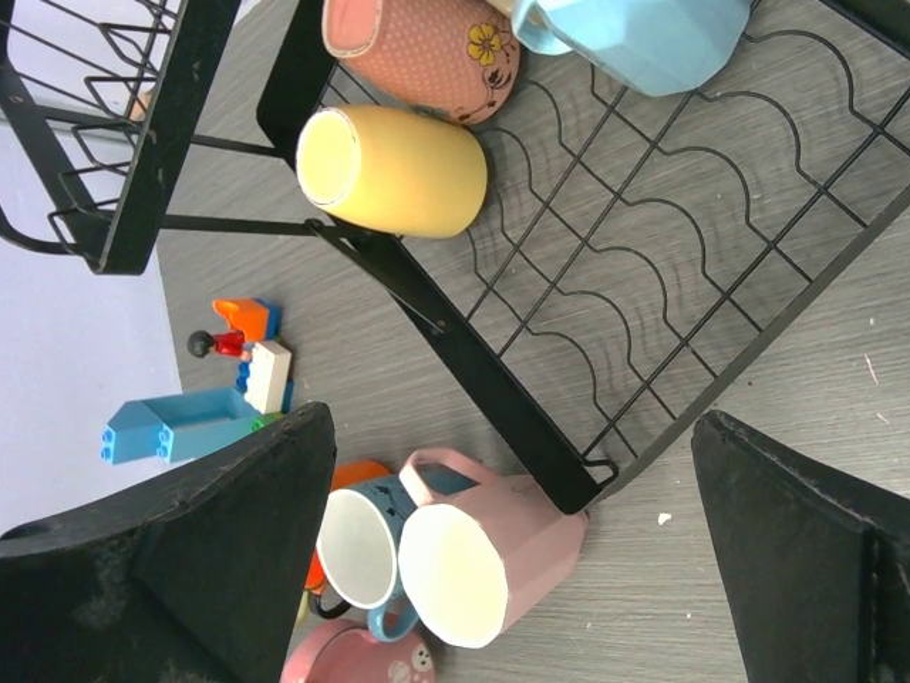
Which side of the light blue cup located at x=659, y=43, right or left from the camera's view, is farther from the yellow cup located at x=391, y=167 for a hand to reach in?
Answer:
right
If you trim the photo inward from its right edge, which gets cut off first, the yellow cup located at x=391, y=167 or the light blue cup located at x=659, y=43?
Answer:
the light blue cup
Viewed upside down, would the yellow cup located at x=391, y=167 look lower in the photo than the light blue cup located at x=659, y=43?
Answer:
no
